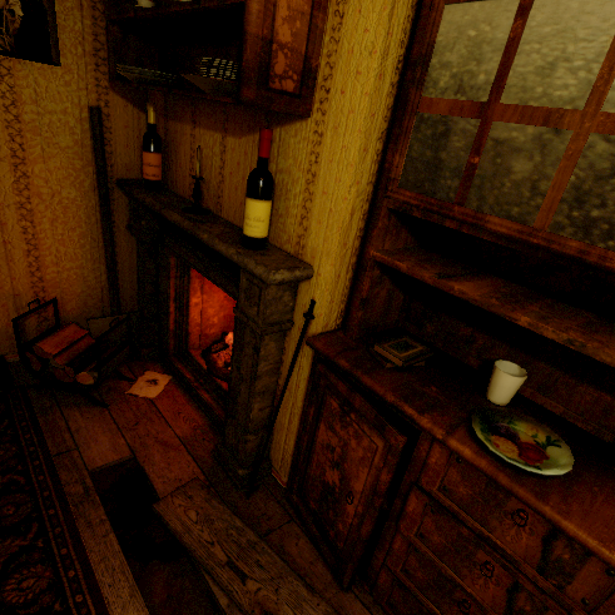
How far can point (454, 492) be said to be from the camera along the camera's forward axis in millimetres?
1299

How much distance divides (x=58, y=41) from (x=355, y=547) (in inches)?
114

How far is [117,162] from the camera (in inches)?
104

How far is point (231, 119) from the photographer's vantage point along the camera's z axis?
1.96 meters

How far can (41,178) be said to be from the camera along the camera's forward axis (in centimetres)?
240

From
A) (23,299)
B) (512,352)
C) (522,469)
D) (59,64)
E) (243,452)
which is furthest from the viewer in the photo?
(23,299)

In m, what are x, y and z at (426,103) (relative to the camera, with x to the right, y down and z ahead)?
(0.38, -0.64, 1.32)

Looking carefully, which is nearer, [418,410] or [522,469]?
[522,469]

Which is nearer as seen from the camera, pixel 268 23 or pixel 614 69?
pixel 614 69

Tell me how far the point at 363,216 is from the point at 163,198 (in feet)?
4.30

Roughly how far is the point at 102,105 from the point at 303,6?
5.41ft

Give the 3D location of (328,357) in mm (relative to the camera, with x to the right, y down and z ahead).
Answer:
(84, 205, 1599)

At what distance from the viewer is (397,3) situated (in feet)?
4.24

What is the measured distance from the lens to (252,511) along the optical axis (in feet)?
6.37

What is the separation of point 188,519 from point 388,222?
159 cm

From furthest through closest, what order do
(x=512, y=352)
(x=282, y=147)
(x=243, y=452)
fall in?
(x=243, y=452), (x=282, y=147), (x=512, y=352)

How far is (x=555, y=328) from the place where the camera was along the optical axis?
1.13m

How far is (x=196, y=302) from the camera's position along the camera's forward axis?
2784 millimetres

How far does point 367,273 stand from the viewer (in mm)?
1616

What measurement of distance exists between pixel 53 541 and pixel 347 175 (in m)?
1.92

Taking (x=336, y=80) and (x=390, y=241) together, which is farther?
(x=390, y=241)

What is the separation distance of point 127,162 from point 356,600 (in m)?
2.80

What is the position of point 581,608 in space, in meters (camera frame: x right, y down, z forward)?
(0.74, 0.81, 1.05)
